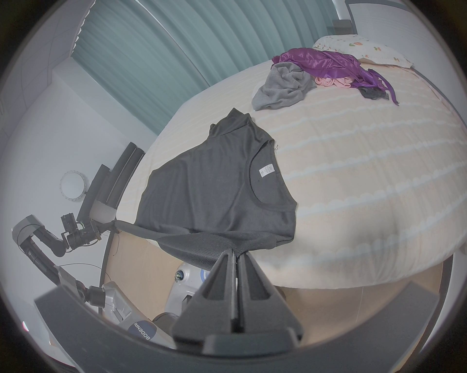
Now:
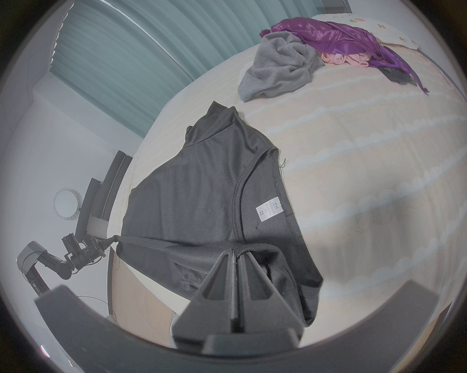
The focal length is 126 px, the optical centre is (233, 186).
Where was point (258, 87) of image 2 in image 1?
[266, 101]
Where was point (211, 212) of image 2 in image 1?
[229, 175]
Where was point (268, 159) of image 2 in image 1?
[268, 145]
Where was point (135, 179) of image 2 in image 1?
[156, 163]
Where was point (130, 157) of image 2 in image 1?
[142, 150]
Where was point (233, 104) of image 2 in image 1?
[247, 111]
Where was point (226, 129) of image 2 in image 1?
[242, 128]
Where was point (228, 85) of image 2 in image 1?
[244, 95]
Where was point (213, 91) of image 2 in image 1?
[231, 98]
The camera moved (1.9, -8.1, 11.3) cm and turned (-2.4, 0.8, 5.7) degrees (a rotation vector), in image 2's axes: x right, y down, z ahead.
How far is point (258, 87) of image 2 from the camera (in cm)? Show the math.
Same point in image 1: (266, 101)
Lens distortion: too large to triangulate
Estimated depth: about 22.6 cm
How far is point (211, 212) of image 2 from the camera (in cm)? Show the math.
Same point in image 1: (229, 175)
Lens distortion: small
Without the rotation = (229, 175) rotated by (2.4, -0.8, -5.7) degrees = (226, 170)
Disparity in y = 170 - 212 = -42 px
Pixels from centre = 170 - 186 = -16 px
Depth = (focal length * move down - pixels from centre * move ahead) / disparity = (126 * (-8.1) - (-16) * 11.3) / (-42) = (-1020.6 - (-180.8)) / (-42) = -839.8 / (-42) = 20.0 cm
